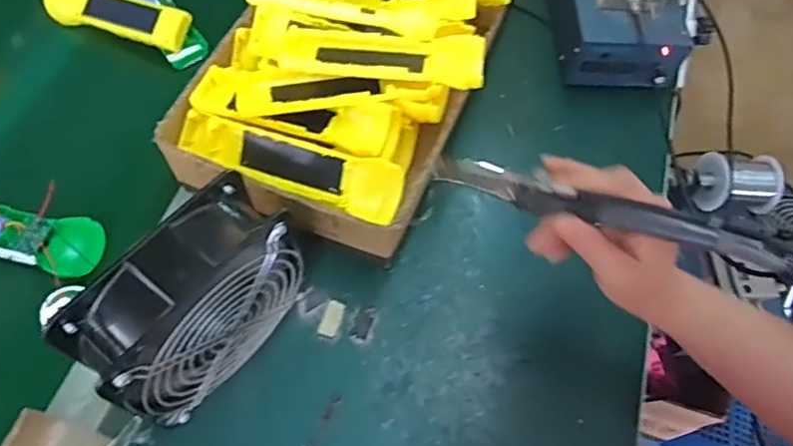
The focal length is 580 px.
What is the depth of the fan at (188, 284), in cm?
40.6
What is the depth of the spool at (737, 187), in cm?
64.3
